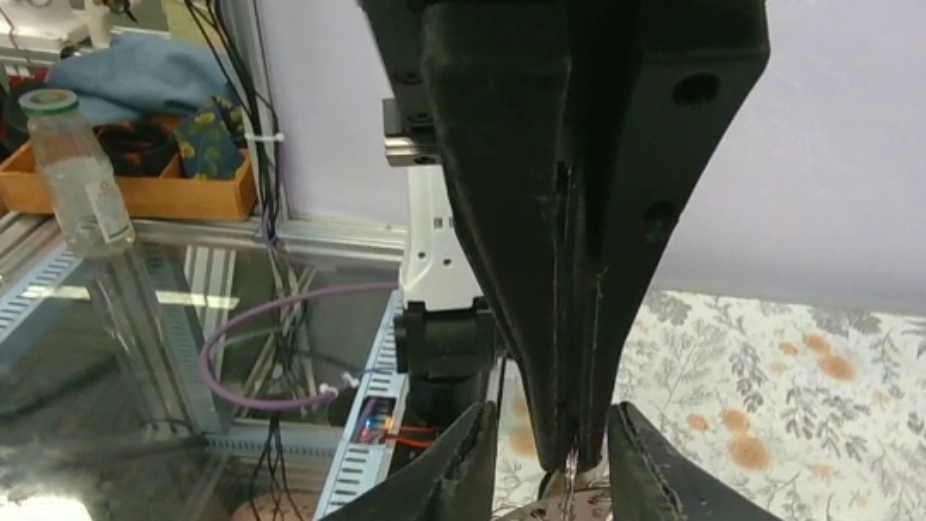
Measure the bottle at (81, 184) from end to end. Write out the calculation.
Real size ≈ 16.9 cm
Edges: (45, 89), (108, 255)
Apparent size = sqrt((108 - 45)^2 + (255 - 89)^2) = 178 px
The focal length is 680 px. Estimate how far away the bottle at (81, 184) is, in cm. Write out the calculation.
Distance = focal length * real size / apparent size = 680 * 16.9 / 178 = 64.6 cm
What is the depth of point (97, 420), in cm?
56.6
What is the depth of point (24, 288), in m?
0.68
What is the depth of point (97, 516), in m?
0.50
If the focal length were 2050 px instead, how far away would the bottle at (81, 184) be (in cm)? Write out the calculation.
Distance = focal length * real size / apparent size = 2050 * 16.9 / 178 = 194.6 cm
